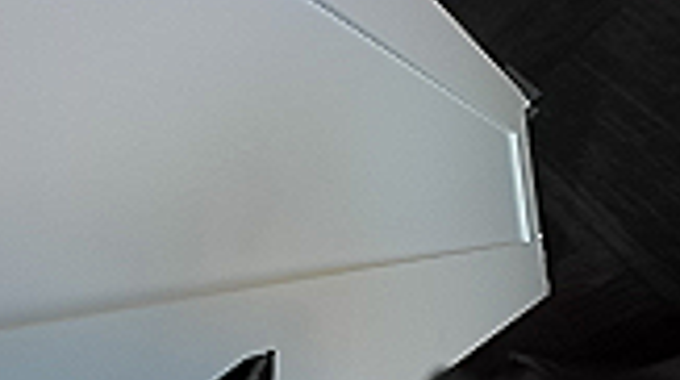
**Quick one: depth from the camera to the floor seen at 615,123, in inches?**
About 28 in.

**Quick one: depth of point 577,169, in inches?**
About 29 in.

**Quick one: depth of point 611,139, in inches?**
About 28 in.

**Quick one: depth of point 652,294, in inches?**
About 26 in.

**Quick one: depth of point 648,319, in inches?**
About 26 in.

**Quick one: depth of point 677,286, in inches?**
About 25 in.

